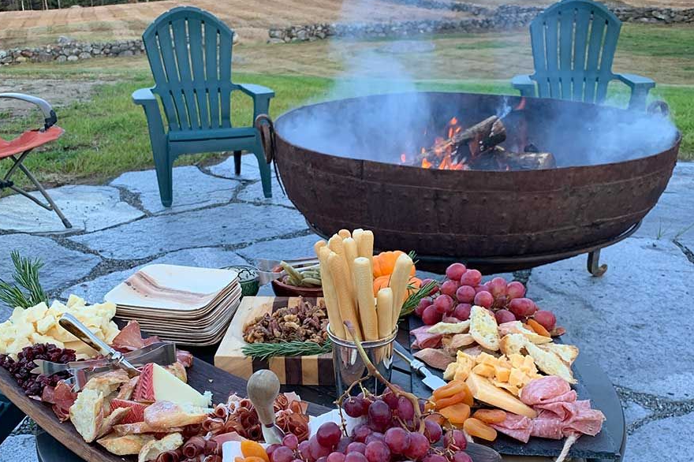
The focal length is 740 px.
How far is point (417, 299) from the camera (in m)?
1.549
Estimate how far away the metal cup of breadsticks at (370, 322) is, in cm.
111.9
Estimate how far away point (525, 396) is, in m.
1.101
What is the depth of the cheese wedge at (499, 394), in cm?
116.1
